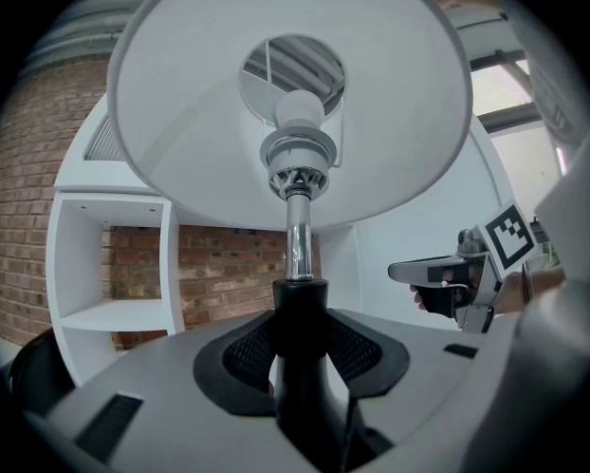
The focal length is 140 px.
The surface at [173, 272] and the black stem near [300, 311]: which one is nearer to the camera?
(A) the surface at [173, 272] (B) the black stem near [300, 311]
B
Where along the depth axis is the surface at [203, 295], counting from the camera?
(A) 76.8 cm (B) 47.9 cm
B
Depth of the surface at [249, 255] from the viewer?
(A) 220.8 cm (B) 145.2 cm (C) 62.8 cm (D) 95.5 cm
C
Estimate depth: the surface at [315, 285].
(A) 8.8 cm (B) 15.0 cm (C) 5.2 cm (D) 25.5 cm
A
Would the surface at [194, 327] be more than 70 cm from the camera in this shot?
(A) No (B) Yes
A
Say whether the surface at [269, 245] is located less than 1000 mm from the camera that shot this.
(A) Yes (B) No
A
